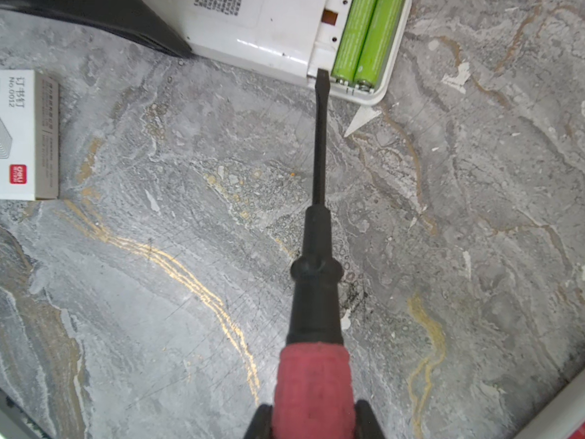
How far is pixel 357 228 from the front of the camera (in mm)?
162

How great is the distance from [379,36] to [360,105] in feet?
0.093

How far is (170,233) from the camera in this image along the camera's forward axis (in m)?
0.173

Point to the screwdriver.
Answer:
(316, 299)

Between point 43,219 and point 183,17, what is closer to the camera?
point 183,17

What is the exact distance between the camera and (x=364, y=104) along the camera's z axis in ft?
0.521

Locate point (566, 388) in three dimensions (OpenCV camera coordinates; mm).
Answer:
(127, 73, 145)

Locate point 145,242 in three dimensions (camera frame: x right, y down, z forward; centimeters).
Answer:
(-7.4, 1.1, 17.4)

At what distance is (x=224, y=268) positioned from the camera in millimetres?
169

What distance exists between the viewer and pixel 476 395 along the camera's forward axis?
0.508ft

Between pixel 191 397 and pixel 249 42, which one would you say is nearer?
pixel 249 42

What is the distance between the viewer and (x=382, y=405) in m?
0.160

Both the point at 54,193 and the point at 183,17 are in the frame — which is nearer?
the point at 183,17

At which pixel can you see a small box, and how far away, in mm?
(16, 136), 165 mm

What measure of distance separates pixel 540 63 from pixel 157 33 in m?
0.171

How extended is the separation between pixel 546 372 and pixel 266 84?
18.8 cm

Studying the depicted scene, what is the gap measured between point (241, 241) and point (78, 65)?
118 mm

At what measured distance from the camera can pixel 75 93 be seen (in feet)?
0.586

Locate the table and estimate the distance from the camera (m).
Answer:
(528,196), 0.153 m

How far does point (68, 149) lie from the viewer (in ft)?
0.587
